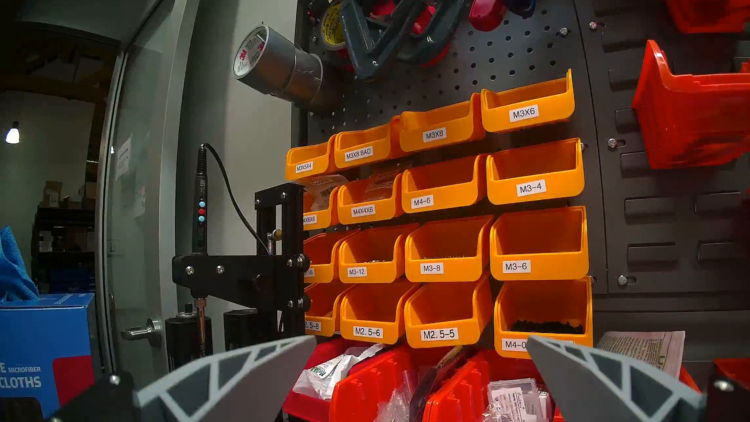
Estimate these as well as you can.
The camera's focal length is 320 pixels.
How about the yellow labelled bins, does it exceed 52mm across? Yes.
